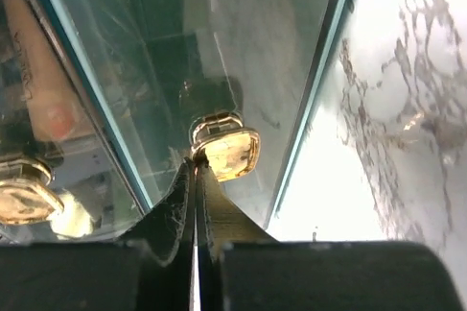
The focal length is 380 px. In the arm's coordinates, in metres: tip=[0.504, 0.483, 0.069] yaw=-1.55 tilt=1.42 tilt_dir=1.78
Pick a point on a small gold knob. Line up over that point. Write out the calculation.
Small gold knob: at (14, 197)
Where the gripper would land: (198, 171)
Offset right in the picture ≈ 0.000 m
Offset up in the picture ≈ 0.001 m
Picture right, in the arm's axes = (cos(yaw), sin(yaw)) = (cos(-1.55), sin(-1.55)) = (0.021, -1.000)
Picture up, in the arm's axes = (-sin(yaw), cos(yaw)) = (1.000, 0.021)
Move = offset right × picture right + offset up × picture up = 0.000 × (0.021, -1.000) + 0.001 × (1.000, 0.021) = (0.001, 0.000) m
Goal = tip + move = (0.504, 0.483) + (0.001, 0.000) = (0.505, 0.483) m
Distance to move = √(0.001² + 0.000²) = 0.001 m
Lined up before the move (within 0.02 m)? 0.001 < 0.02, so yes
